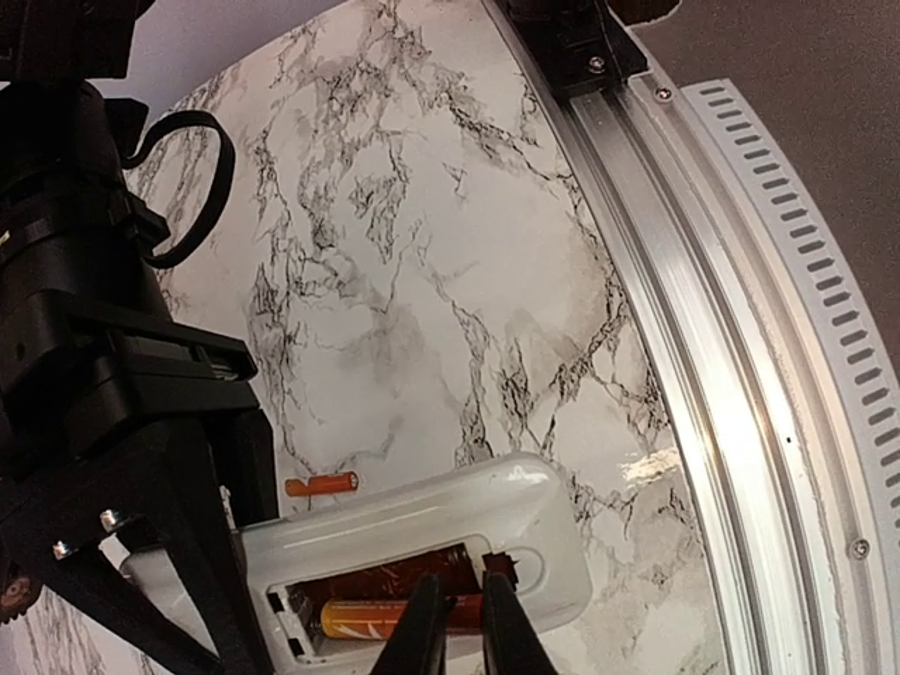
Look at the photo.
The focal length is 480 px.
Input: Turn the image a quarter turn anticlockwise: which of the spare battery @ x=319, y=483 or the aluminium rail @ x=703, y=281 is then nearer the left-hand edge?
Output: The aluminium rail
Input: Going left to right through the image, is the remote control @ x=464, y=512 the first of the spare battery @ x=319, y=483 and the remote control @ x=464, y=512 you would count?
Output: No
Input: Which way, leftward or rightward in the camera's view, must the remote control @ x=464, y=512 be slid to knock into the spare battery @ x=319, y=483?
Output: Leftward
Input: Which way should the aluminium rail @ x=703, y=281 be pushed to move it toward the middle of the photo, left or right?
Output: Left
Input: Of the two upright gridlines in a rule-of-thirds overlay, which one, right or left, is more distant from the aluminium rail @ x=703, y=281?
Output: Left
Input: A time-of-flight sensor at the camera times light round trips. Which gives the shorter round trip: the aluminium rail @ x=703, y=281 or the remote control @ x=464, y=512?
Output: The remote control
